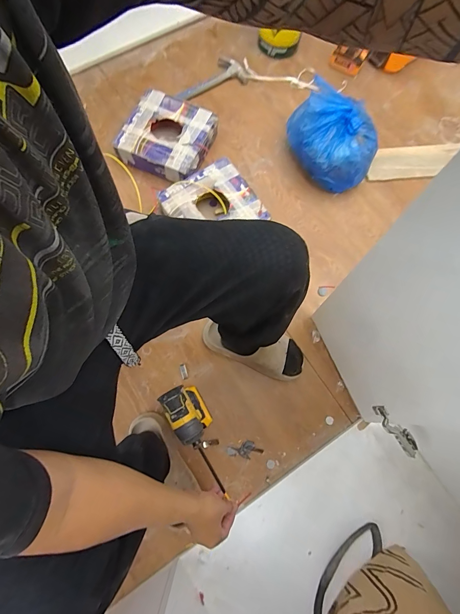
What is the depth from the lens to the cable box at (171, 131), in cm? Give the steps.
Edges: (123, 124), (205, 157)
True size across the view: about 29.5 cm
Size in pixels = sqrt((205 - 123)^2 + (157 - 124)^2) = 88 px
Focal length: about 310 px
Depth = focal length * true size / size in pixels = 310 * 29.5 / 88 = 103.9 cm
